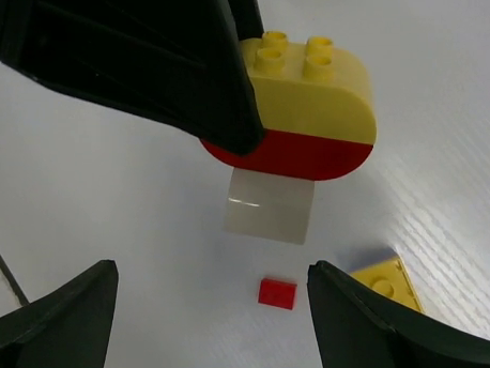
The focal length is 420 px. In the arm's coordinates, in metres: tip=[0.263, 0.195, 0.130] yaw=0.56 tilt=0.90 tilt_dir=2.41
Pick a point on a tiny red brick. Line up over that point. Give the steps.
Tiny red brick: at (277, 292)
Where the gripper would land: (284, 240)
Offset right in the picture ~ -0.003 m
Offset up in the picture ~ -0.035 m
Picture right, in the arm's axes = (cos(yaw), sin(yaw)) = (cos(0.56), sin(0.56)) = (0.847, 0.531)
Picture up, in the arm's axes = (-sin(yaw), cos(yaw)) = (-0.531, 0.847)
Move = offset right * picture right + offset up * picture up = -0.003 * (0.847, 0.531) + (-0.035) * (-0.531, 0.847) = (0.016, -0.031) m
Target = tip + move = (0.263, 0.195) + (0.016, -0.031) = (0.279, 0.164) m
Distance to move = sqrt(0.016**2 + (-0.031)**2) = 0.035 m
Lined up before moving (within 0.02 m)? 0.035 >= 0.02, so no
